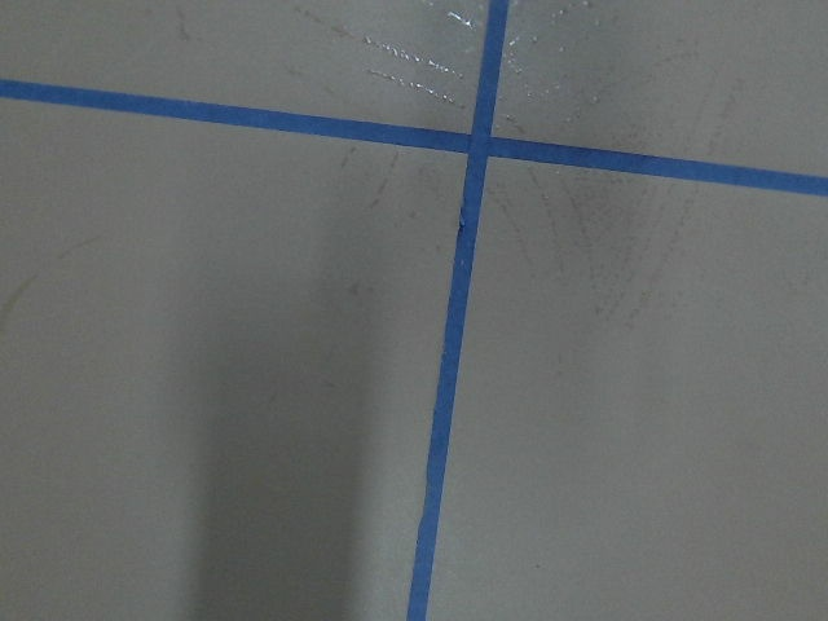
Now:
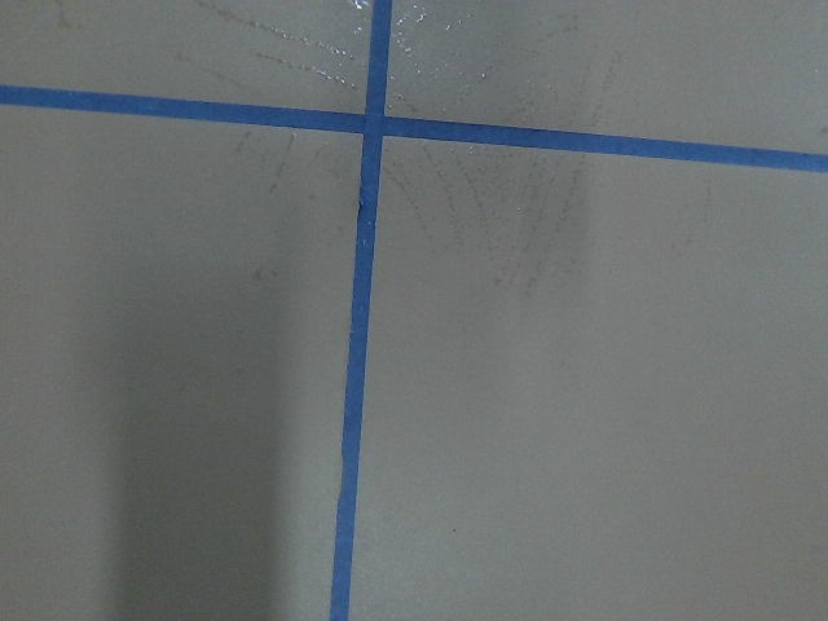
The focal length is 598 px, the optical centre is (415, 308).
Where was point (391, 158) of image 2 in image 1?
[495, 179]
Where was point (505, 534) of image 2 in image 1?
[590, 576]
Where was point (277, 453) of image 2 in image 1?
[361, 471]
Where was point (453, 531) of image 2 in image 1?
[536, 567]
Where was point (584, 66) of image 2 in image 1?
[702, 92]
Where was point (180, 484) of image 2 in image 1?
[264, 494]
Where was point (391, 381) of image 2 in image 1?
[481, 406]
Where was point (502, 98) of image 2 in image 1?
[614, 123]
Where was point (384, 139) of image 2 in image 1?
[489, 159]
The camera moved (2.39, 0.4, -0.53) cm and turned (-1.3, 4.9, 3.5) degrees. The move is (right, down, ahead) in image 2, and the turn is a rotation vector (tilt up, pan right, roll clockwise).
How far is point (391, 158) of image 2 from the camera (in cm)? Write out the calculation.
Match in image 1: (495, 179)
Lens distortion: small
Corrected for the turn = (495, 179) rotated by (1.3, -4.9, -3.5) degrees = (435, 163)
Parallax in x = 435 - 391 = 44 px
Pixels from centre = 435 - 415 = 20 px
Depth = (focal length · move right - pixels from centre · move ahead) / parallax = (598 · 2.39 - 20 · (-0.53)) / 44 = (1429.22 - (-10.6)) / 44 = 1439.82 / 44 = 32.7 cm
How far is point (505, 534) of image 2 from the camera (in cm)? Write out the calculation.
Match in image 1: (590, 576)
Lens distortion: small
Corrected for the turn = (590, 576) rotated by (1.3, -4.9, -3.5) degrees = (549, 545)
Parallax in x = 549 - 505 = 44 px
Pixels from centre = 549 - 415 = 134 px
Depth = (focal length · move right - pixels from centre · move ahead) / parallax = (598 · 2.39 - 134 · (-0.53)) / 44 = (1429.22 - (-71.02)) / 44 = 1500.24 / 44 = 34.1 cm
